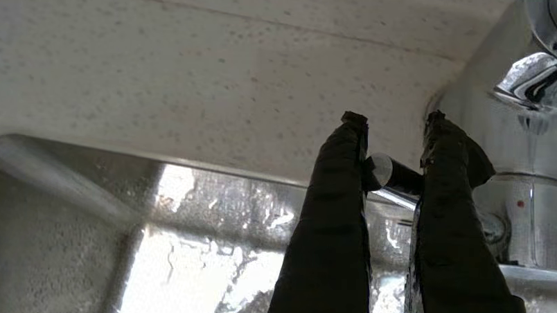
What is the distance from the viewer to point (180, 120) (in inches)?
9.50

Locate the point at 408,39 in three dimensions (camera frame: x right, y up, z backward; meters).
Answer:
(0.069, 0.062, -0.233)

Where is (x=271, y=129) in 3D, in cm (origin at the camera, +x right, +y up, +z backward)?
(-0.3, 1.4, -23.6)

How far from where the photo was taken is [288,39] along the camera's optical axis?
0.24 meters

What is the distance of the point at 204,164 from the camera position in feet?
0.79

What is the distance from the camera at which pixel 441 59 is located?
0.23 meters

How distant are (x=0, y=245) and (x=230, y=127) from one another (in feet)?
0.47

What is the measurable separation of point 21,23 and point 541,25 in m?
0.25

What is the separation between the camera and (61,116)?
0.25 metres

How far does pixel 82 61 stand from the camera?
252 mm

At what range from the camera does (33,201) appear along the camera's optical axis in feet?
0.93

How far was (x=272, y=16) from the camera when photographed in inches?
9.78

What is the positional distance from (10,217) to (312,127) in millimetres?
176

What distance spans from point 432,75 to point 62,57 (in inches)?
7.65
